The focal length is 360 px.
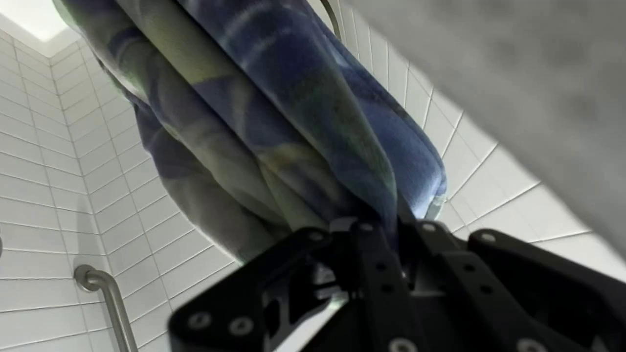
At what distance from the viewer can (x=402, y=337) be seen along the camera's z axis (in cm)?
7.1

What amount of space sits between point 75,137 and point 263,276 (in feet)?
4.946

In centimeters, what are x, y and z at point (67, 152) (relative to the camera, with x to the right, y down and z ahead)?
(-86.3, -8.4, 125.9)

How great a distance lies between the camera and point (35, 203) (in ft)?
3.287

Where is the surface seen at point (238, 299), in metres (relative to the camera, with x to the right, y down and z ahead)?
(-0.019, 0.031, 0.091)

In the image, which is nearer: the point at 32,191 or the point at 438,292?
the point at 438,292

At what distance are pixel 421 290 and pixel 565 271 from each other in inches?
1.63

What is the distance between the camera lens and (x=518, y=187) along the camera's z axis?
501 mm

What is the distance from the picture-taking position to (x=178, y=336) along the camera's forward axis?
0.078 metres

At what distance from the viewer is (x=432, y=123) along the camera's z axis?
0.696m

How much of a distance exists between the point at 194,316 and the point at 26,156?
1295 millimetres

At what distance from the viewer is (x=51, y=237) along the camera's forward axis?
985 mm

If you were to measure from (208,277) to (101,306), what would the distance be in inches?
11.85

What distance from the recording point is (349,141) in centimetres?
13.4

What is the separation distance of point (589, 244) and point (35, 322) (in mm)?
1056

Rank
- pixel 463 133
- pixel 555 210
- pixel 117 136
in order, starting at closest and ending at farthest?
pixel 555 210, pixel 463 133, pixel 117 136

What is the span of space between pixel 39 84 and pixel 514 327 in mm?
1701

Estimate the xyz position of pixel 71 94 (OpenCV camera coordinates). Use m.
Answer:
(-0.945, -0.321, 1.401)

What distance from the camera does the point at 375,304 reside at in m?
0.082

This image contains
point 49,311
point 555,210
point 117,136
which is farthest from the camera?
point 117,136

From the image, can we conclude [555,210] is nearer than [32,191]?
Yes

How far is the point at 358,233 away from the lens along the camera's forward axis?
0.123 meters

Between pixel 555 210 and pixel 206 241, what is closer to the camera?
pixel 555 210
